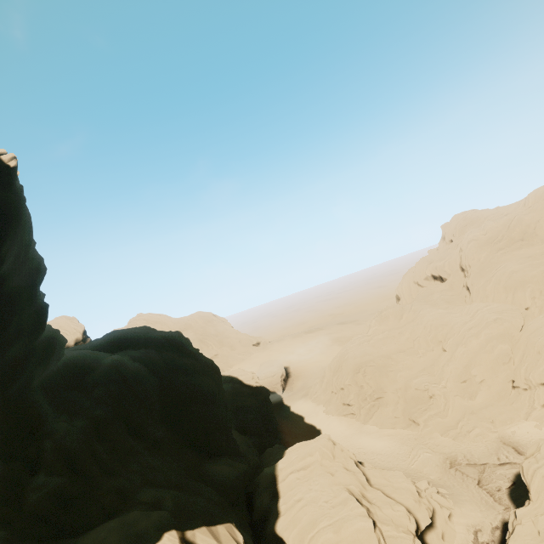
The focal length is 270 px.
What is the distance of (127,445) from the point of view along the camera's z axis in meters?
20.9

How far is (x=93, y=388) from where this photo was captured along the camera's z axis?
24.1 m

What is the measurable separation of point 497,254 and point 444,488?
4009 cm

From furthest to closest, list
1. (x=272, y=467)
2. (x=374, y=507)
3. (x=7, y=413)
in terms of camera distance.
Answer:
(x=272, y=467) > (x=374, y=507) > (x=7, y=413)

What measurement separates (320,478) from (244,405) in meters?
26.7

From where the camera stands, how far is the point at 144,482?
720 inches

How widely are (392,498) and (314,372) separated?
152 ft

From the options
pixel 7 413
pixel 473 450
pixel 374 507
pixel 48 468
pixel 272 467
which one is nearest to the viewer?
pixel 48 468

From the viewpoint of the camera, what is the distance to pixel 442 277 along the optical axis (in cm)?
5944

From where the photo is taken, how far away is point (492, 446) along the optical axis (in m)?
33.3

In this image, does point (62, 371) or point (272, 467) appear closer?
point (62, 371)

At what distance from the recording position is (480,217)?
201 ft

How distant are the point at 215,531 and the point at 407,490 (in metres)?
17.3

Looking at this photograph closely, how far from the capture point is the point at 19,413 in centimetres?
1752

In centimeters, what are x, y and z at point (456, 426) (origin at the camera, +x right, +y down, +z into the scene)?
(2528, 2109, 3719)

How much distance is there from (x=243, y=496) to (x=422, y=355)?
113ft

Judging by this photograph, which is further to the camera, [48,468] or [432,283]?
[432,283]

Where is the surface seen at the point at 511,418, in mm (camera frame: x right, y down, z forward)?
(30789, 18867, 35000)

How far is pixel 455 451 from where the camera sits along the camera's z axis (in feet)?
113

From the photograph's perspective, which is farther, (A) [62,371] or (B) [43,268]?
(A) [62,371]

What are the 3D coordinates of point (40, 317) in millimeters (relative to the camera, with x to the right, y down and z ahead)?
(-16180, 3177, 19000)

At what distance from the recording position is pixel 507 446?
32.6m

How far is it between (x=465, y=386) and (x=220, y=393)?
3441cm
